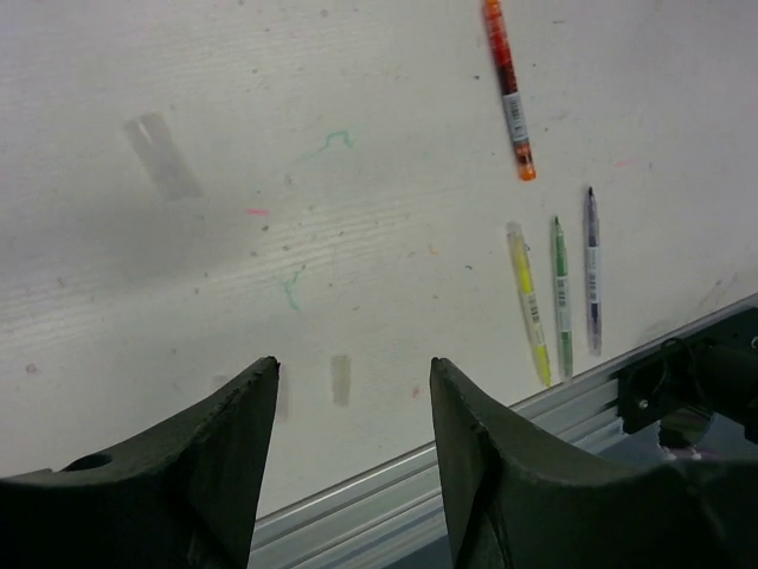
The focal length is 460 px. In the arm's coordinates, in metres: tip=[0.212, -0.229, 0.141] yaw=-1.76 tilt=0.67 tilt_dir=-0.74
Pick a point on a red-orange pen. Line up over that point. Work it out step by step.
Red-orange pen: at (501, 56)
Spot straight below the gripper: (280, 269)
Offset right in the picture ≈ 0.138 m
Offset up in the picture ≈ 0.123 m
Picture right, in the arm's axes = (cos(yaw), sin(yaw)) = (cos(-1.76), sin(-1.76)) = (-0.188, -0.982)
Picture up, in the arm's axes = (-sin(yaw), cos(yaw)) = (0.982, -0.188)
Move = offset right * picture right + offset up * picture up = 0.138 * (-0.188, -0.982) + 0.123 * (0.982, -0.188) = (0.095, -0.159) m
New position = tip + move = (0.212, -0.229) + (0.095, -0.159) = (0.307, -0.388) m
Distance to move = sqrt(0.095^2 + (-0.159)^2) = 0.185 m
Lined up before the move (within 0.02 m)? 0.185 >= 0.02, so no
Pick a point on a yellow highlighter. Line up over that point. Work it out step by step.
Yellow highlighter: at (516, 243)
Spot straight below the gripper: (280, 269)
Offset right in the picture ≈ 0.167 m
Offset up in the picture ≈ 0.005 m
Picture right, in the arm's axes = (cos(yaw), sin(yaw)) = (cos(-1.76), sin(-1.76)) = (-0.188, -0.982)
Picture up, in the arm's axes = (-sin(yaw), cos(yaw)) = (0.982, -0.188)
Move = offset right * picture right + offset up * picture up = 0.167 * (-0.188, -0.982) + 0.005 * (0.982, -0.188) = (-0.026, -0.165) m
New position = tip + move = (0.212, -0.229) + (-0.026, -0.165) = (0.186, -0.394) m
Distance to move = sqrt((-0.026)^2 + (-0.165)^2) = 0.167 m
Lined up before the move (within 0.02 m)? 0.167 >= 0.02, so no
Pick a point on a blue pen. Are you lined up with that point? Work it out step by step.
Blue pen: at (590, 216)
Spot straight below the gripper: (280, 269)
Offset right in the picture ≈ 0.236 m
Offset up in the picture ≈ 0.021 m
Picture right, in the arm's axes = (cos(yaw), sin(yaw)) = (cos(-1.76), sin(-1.76)) = (-0.188, -0.982)
Picture up, in the arm's axes = (-sin(yaw), cos(yaw)) = (0.982, -0.188)
Move = offset right * picture right + offset up * picture up = 0.236 * (-0.188, -0.982) + 0.021 * (0.982, -0.188) = (-0.024, -0.236) m
New position = tip + move = (0.212, -0.229) + (-0.024, -0.236) = (0.188, -0.465) m
Distance to move = sqrt((-0.024)^2 + (-0.236)^2) = 0.237 m
Lined up (within 0.02 m)? 0.237 >= 0.02, so no
